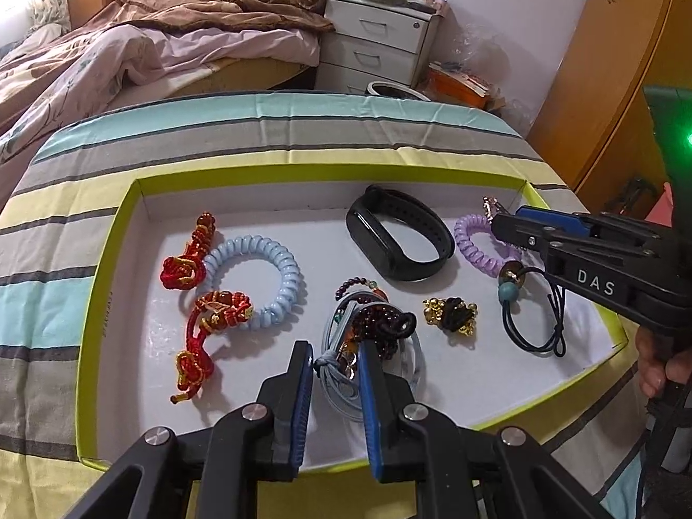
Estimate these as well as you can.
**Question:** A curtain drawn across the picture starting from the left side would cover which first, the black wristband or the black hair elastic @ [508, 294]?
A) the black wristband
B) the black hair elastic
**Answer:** A)

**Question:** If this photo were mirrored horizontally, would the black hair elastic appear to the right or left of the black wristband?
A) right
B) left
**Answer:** B)

